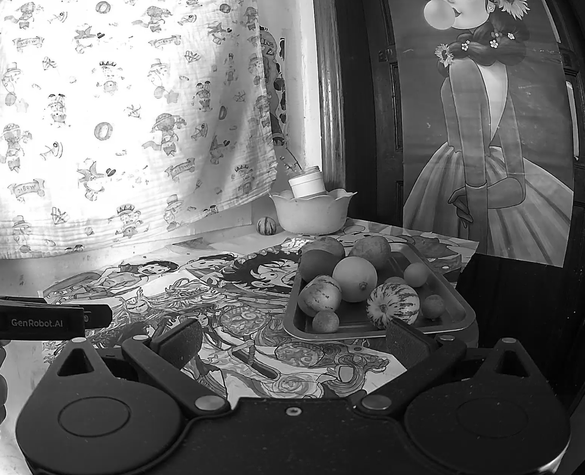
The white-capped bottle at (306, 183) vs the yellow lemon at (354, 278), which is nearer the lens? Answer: yellow lemon
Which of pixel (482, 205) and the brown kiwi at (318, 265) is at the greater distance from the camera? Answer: pixel (482, 205)
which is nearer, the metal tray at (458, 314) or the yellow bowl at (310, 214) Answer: metal tray
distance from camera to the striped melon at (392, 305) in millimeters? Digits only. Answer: 248
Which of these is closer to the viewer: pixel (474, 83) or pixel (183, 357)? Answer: pixel (183, 357)
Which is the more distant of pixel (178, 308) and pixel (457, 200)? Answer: pixel (457, 200)
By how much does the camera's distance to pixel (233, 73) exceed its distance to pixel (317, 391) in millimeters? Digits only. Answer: 419
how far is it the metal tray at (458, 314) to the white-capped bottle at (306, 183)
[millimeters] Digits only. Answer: 473
